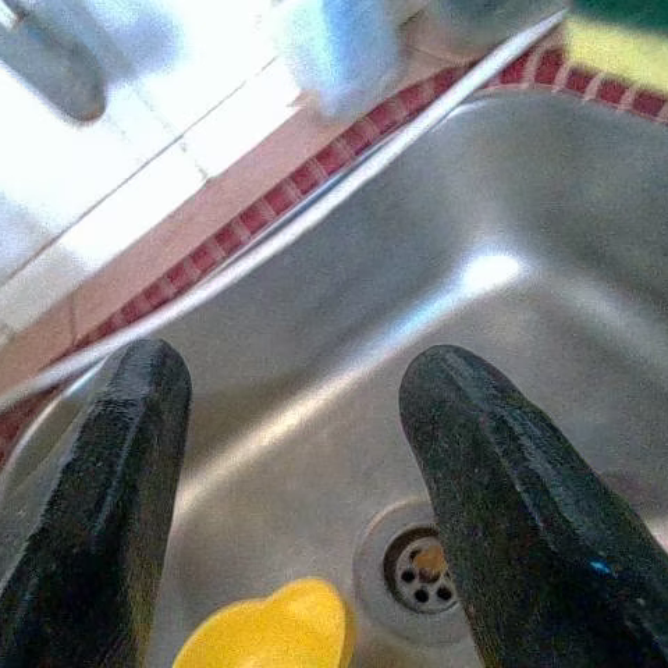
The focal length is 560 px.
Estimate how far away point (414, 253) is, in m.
0.365
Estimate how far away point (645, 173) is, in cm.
24.1
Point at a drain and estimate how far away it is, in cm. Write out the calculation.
Position in the image: (407, 592)
Endpoints: (381, 513), (422, 643)
Apparent size = √((422 − 381)² + (643 − 513)²) = 136 px
True size ≈ 7.5 cm
Depth = focal length × true size / apparent size = 560 × 7.5 / 136 = 30.9 cm
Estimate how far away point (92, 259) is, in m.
0.400
